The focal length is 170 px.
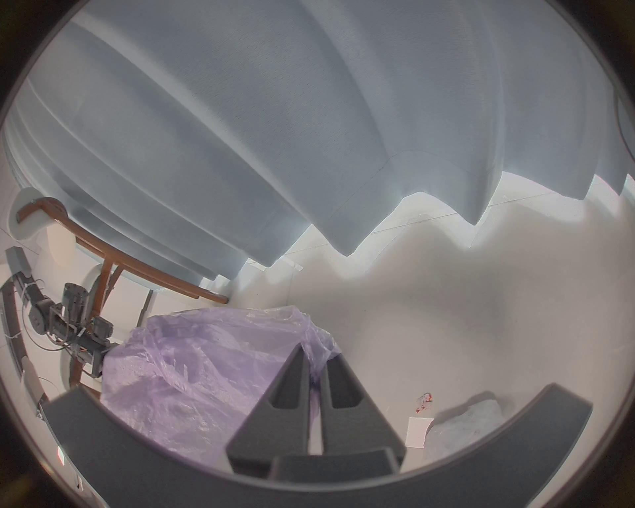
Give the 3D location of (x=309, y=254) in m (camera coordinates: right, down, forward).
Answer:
(-0.018, 0.000, 0.415)

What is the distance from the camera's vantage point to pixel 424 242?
0.850 ft

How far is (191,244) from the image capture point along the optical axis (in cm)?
40.1

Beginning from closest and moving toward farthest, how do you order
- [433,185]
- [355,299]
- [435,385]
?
[435,385]
[433,185]
[355,299]

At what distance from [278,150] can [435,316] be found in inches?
11.21

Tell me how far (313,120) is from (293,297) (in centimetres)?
32.9

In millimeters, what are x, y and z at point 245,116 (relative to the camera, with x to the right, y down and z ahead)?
(-67, -130, 128)

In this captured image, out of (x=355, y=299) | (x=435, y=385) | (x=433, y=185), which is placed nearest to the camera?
(x=435, y=385)

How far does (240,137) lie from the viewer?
13.7cm

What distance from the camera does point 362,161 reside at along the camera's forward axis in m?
0.211

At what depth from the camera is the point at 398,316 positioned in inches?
9.19

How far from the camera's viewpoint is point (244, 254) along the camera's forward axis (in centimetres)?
38.2

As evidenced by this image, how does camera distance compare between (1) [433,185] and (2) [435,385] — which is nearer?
(2) [435,385]

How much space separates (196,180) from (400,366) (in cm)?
43.5

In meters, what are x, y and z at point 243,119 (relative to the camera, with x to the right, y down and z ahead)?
(-0.069, -0.128, 0.129)

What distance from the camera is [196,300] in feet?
1.907

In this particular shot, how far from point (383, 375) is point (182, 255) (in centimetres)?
54.7

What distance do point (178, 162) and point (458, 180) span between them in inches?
16.57

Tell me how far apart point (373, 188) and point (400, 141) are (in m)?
0.079

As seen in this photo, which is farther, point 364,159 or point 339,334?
point 339,334

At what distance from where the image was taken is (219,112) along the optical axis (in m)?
0.115

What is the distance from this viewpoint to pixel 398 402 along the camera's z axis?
0.168 m

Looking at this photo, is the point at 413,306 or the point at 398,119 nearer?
the point at 398,119
